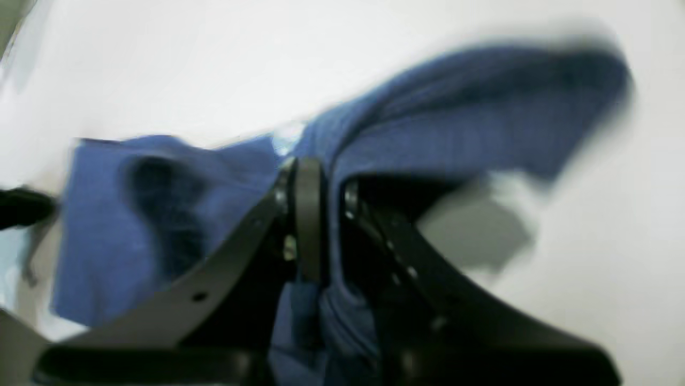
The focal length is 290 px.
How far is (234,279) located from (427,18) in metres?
0.229

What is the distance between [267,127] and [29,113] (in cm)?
34.6

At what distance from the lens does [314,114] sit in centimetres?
23.2

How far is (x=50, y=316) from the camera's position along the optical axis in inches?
10.99

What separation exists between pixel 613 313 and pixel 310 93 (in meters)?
0.240

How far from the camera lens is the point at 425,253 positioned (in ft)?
0.233

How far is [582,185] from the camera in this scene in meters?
0.168

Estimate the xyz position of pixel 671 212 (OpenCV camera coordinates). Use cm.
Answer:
(18.2, 1.0, 15.8)

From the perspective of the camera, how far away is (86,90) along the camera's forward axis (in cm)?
32.7

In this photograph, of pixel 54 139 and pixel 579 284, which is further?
pixel 54 139

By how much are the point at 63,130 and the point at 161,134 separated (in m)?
0.152

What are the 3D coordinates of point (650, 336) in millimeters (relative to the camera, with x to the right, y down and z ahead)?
(165, 76, 152)

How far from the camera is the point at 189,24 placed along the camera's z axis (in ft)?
0.958

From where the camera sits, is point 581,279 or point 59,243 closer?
point 581,279

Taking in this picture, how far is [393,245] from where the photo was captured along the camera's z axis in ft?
0.242

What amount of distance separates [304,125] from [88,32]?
0.323 meters

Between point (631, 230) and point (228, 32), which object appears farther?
point (228, 32)

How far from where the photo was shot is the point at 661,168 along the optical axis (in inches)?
6.38

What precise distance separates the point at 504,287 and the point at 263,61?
0.250 meters

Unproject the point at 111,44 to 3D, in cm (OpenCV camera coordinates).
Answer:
(-25.8, -16.7, 32.6)

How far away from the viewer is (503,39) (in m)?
0.196
